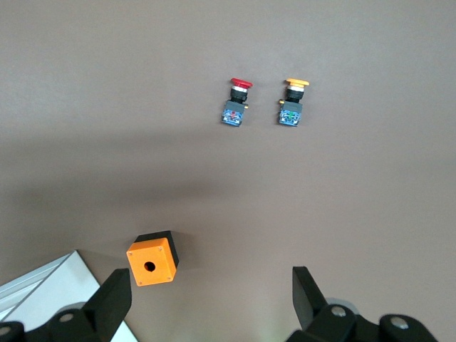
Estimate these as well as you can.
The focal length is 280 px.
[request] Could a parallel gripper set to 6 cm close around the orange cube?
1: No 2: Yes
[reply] 1
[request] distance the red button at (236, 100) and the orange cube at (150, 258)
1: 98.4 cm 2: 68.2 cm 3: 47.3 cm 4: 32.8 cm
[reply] 4
